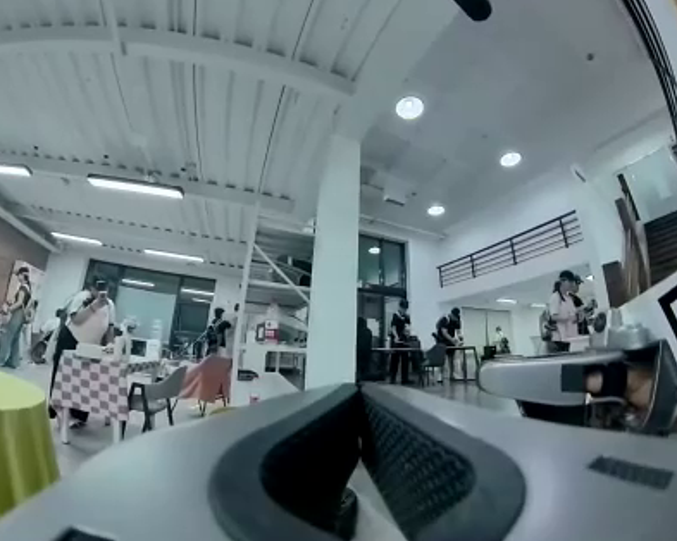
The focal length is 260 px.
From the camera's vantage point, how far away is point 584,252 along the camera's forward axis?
14.890ft

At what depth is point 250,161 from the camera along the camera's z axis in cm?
267.3

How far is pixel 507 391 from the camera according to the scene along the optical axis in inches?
6.08

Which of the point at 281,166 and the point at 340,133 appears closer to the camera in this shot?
the point at 340,133

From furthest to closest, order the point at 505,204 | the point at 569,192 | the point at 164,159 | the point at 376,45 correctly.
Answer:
the point at 505,204 > the point at 569,192 > the point at 164,159 > the point at 376,45

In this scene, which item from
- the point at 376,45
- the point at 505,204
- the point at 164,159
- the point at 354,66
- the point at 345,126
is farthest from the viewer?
the point at 505,204

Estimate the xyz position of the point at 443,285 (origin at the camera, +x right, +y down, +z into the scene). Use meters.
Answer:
(3.368, 0.490, 7.974)

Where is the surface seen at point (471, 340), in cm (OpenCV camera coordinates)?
(396.7, 214.1, 718.4)

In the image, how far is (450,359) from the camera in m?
5.04

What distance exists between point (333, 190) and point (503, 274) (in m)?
6.43

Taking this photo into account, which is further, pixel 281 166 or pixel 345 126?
pixel 281 166

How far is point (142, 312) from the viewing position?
4686mm

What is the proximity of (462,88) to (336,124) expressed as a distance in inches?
135.77

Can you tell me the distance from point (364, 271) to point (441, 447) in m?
7.35

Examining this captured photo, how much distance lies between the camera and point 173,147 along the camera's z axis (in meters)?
2.39

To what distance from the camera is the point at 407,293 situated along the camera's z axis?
24.690 ft

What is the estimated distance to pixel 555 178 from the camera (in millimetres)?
5358

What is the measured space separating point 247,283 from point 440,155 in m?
5.61

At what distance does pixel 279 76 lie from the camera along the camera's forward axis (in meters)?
1.50

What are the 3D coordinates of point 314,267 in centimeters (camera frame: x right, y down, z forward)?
(-16.5, -1.7, 177.1)

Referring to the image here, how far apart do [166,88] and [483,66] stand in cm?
450.6

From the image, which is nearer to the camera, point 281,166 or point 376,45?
point 376,45

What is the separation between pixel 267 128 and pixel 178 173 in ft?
4.78
